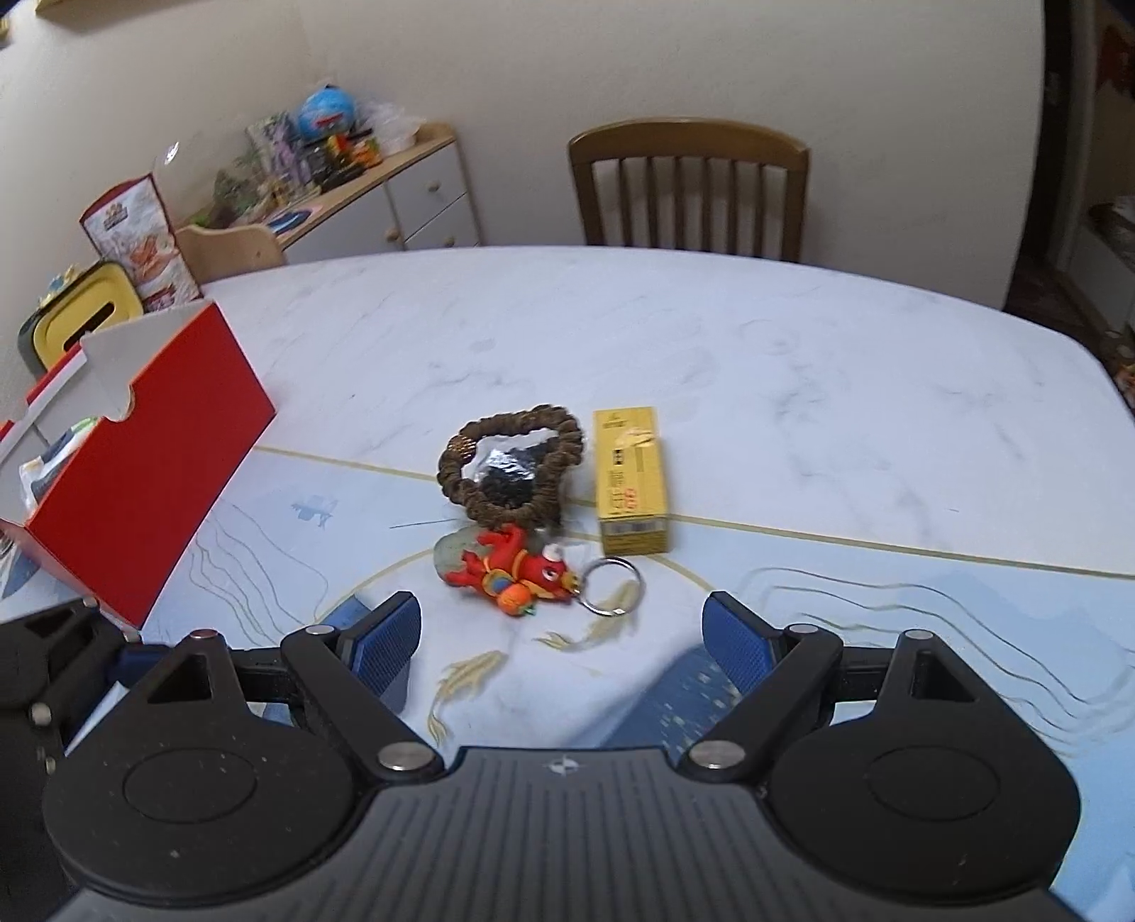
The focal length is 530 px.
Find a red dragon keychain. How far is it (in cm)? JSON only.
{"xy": [516, 568], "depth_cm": 22.7}
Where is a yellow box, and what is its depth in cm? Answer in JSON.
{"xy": [630, 490], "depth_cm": 23.3}
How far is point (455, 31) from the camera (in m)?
0.806
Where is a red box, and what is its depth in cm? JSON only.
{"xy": [142, 469], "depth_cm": 25.5}
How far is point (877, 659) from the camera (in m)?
0.081
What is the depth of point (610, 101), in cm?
86.8
